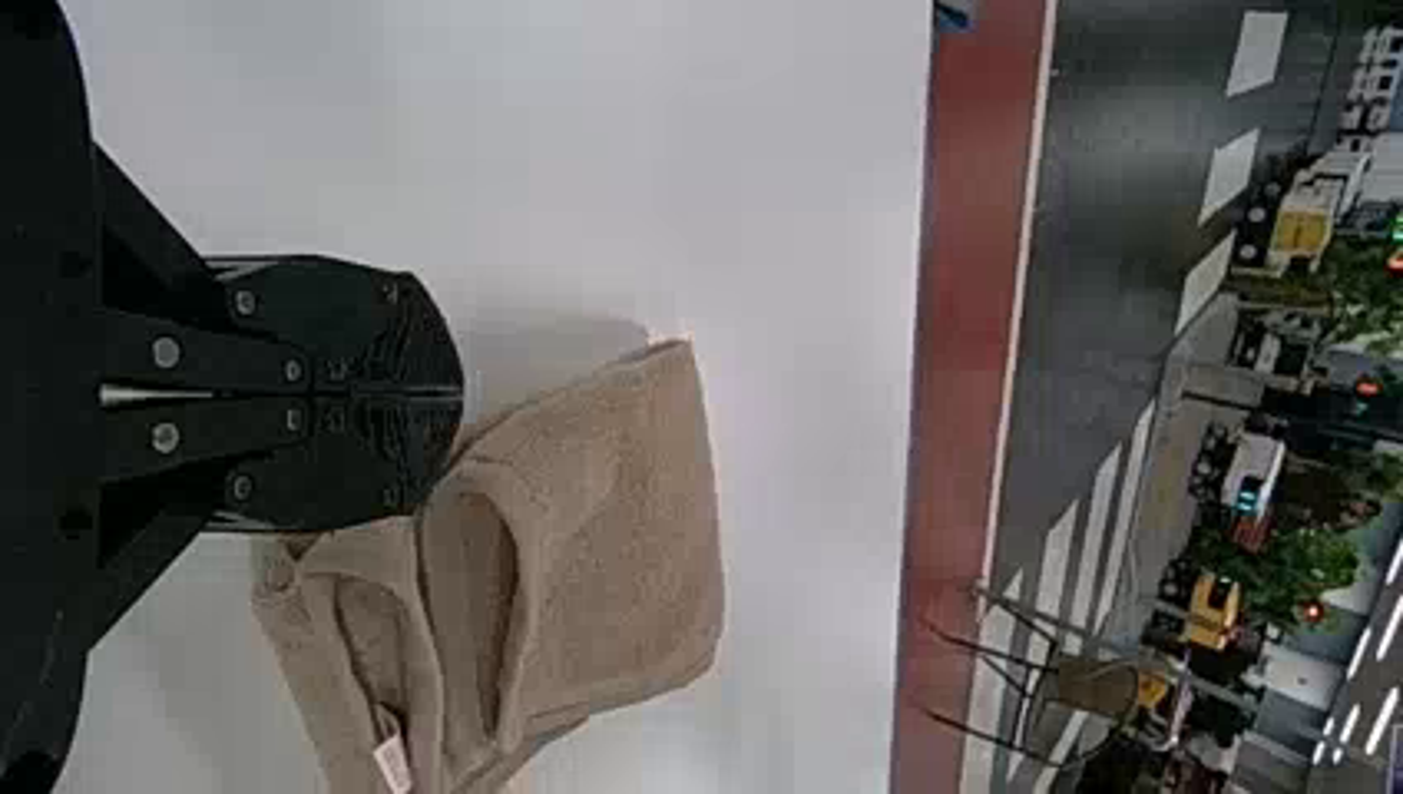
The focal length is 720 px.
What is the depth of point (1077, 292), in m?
3.674
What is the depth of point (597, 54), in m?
0.307
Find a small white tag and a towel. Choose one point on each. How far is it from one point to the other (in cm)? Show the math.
Small white tag: at (392, 759), depth ~ 28.1 cm
Towel: at (474, 620), depth ~ 29.7 cm
Gap across the image ~ 5.8 cm
Depth gap = 29.7 - 28.1 = 1.6 cm
Straight-line distance = sqrt(gap across the image**2 + depth gap**2) = sqrt(5.8**2 + 1.6**2) = 6.0 cm
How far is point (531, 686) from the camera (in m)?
0.321
